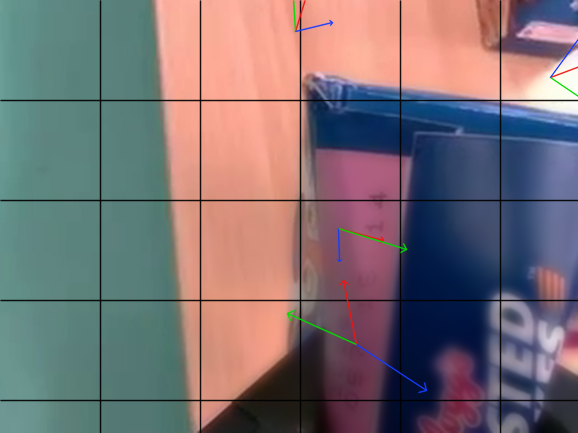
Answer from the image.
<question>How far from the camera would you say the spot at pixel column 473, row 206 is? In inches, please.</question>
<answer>approximately 2.6 inches</answer>
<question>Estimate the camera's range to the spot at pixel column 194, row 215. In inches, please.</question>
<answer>approximately 8.7 inches</answer>
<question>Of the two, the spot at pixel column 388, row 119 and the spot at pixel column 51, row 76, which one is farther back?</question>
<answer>the spot at pixel column 51, row 76</answer>
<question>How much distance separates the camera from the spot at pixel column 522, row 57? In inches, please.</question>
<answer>approximately 10.8 inches</answer>
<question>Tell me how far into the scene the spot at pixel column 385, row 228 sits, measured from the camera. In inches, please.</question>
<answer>approximately 2.7 inches</answer>
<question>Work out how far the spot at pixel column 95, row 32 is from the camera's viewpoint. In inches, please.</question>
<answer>approximately 10.8 inches</answer>
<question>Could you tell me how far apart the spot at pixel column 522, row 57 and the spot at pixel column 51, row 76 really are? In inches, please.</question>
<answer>approximately 8.0 inches</answer>
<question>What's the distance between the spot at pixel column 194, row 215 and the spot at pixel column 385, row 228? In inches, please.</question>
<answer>approximately 6.2 inches</answer>
